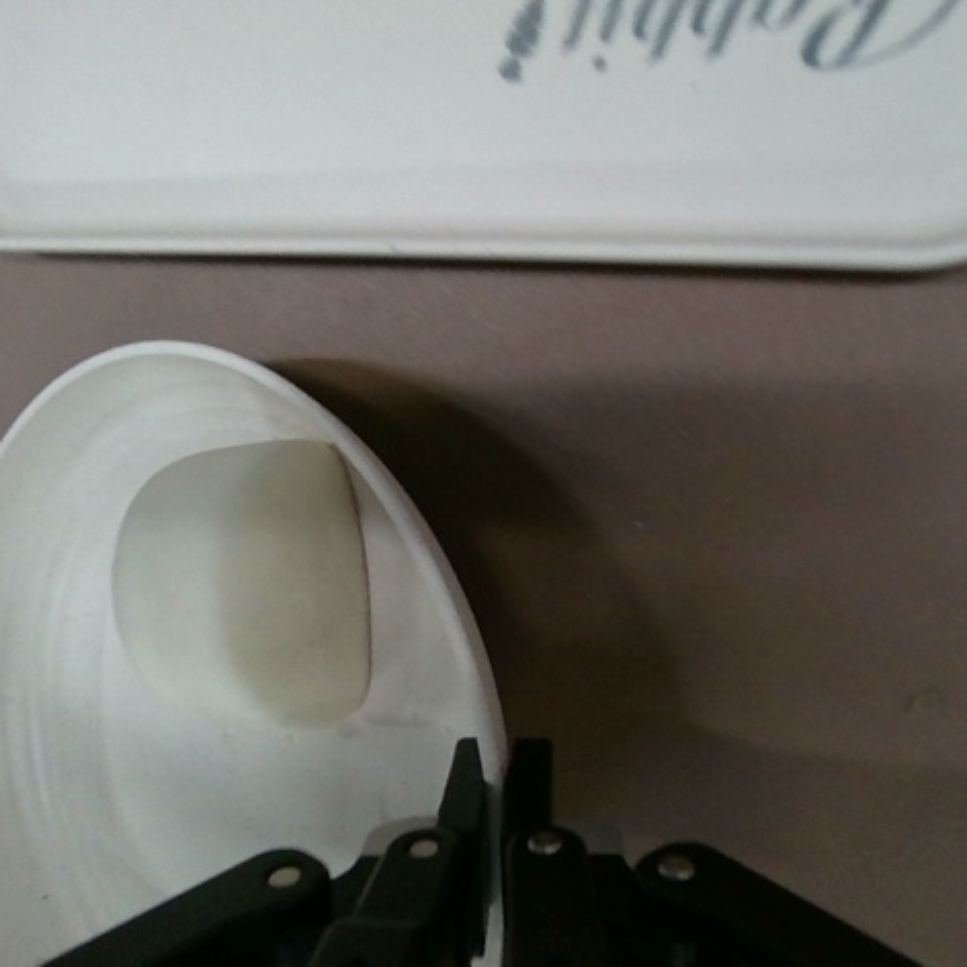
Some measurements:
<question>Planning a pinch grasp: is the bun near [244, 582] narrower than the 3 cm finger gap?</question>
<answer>nope</answer>
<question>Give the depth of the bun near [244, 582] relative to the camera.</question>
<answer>It's roughly 17.2 cm from the lens.</answer>
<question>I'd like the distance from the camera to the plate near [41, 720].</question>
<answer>21.9 cm, roughly.</answer>
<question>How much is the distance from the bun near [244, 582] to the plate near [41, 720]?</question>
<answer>Close to 9.9 cm.</answer>
